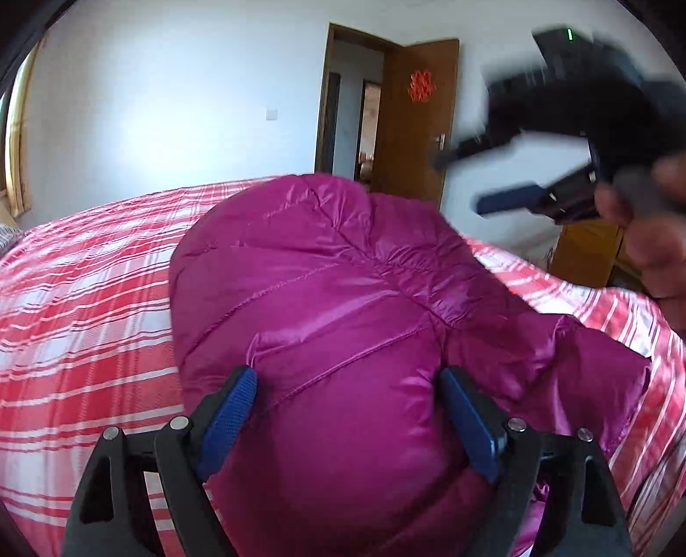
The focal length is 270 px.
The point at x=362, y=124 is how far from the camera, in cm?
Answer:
approx. 370.5 centimeters
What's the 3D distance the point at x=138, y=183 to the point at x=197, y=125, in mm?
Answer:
approx. 615 millimeters
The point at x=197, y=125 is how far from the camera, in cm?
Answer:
approx. 153.0 centimeters
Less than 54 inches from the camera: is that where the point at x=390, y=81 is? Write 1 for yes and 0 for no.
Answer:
0
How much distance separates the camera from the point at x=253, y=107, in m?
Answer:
approx. 1.679 meters
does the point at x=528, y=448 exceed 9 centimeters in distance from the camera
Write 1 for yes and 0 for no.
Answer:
0
